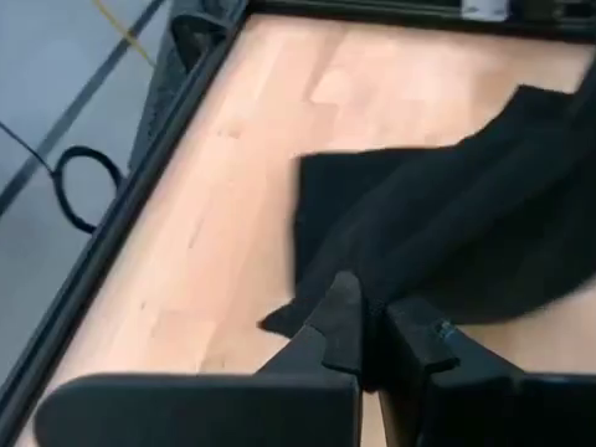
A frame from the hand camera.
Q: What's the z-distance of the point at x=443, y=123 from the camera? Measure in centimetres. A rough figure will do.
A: Its depth is about 43 cm.
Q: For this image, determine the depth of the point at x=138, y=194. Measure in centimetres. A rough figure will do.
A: It's about 41 cm away.
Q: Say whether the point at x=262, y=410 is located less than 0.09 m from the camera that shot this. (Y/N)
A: Y
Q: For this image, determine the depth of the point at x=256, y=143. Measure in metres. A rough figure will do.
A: It's 0.44 m away.
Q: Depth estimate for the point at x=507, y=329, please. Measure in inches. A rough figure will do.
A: Looks like 12 in.
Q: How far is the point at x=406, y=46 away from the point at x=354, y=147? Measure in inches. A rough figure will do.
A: Somewhere around 7 in.
